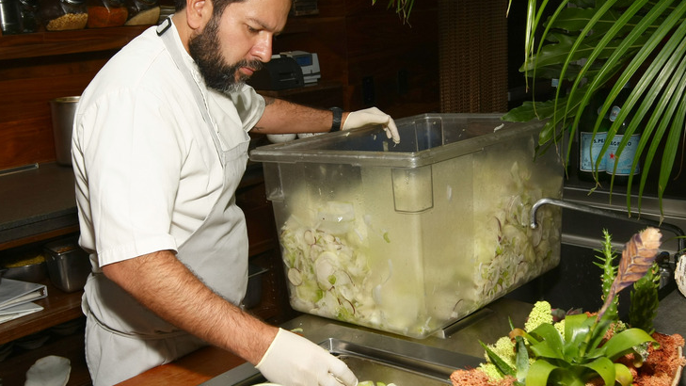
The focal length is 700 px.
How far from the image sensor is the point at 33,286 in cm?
193

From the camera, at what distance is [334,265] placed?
119 cm

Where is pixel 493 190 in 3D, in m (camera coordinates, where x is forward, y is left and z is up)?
(1.24, -0.27, 0.00)

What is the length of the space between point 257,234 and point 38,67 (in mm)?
955

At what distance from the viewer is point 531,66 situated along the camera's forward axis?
1.12 meters

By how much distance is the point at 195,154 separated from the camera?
1.22 metres

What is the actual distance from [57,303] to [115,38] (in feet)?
3.09

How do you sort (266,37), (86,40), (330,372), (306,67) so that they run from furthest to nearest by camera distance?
1. (306,67)
2. (86,40)
3. (266,37)
4. (330,372)

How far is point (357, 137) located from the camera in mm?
1439

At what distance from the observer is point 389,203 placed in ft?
3.63

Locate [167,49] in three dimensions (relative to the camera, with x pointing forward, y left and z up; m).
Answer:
(1.25, 0.31, 0.26)

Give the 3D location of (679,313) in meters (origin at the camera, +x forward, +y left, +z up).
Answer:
(1.13, -0.54, -0.20)

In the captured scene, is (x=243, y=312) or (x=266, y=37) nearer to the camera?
(x=243, y=312)

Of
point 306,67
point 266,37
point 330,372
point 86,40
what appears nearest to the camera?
point 330,372

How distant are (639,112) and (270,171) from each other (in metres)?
0.65

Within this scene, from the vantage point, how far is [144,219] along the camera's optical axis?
1.02m

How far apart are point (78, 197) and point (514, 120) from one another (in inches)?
31.2

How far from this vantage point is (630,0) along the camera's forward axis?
3.48 ft

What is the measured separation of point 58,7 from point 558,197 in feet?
5.51

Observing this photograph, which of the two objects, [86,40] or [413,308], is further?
[86,40]

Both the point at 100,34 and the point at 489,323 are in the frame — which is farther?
the point at 100,34

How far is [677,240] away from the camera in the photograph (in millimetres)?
1462

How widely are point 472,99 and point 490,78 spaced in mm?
180
